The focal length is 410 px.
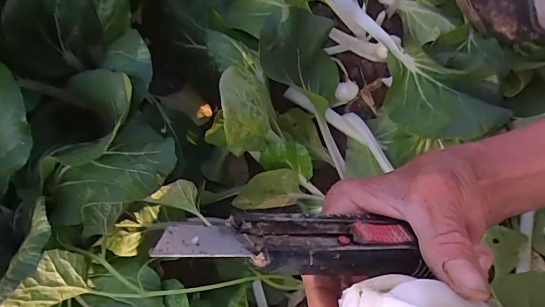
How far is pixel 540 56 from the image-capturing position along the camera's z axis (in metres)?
0.44

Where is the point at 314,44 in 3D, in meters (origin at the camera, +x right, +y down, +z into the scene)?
(0.046, -0.120, 0.453)

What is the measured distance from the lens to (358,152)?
47.4 cm

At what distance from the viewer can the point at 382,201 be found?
0.21m

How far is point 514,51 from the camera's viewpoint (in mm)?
469

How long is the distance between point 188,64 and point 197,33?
0.04m

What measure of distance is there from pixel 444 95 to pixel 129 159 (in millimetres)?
319

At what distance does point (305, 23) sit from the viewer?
44.0 cm

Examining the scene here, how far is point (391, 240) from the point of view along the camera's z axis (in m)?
0.19

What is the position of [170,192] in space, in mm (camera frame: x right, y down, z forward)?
(-79, 30, 318)

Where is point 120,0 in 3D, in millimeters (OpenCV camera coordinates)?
(-138, -139, 375)

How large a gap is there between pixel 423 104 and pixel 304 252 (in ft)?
1.08

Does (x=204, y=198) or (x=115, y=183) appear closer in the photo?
(x=115, y=183)

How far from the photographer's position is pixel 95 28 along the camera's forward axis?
1.226 ft

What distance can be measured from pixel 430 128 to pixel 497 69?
9.5 cm

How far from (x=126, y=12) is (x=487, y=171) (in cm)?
33.1

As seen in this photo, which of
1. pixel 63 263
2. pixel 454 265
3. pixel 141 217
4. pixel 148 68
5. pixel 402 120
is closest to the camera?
pixel 454 265

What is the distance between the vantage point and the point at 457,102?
16.70 inches

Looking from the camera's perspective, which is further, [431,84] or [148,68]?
[431,84]

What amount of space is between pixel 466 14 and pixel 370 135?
0.607 feet

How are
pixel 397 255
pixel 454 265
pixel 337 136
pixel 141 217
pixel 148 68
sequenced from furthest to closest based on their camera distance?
pixel 337 136
pixel 141 217
pixel 148 68
pixel 397 255
pixel 454 265

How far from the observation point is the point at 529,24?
0.46 m
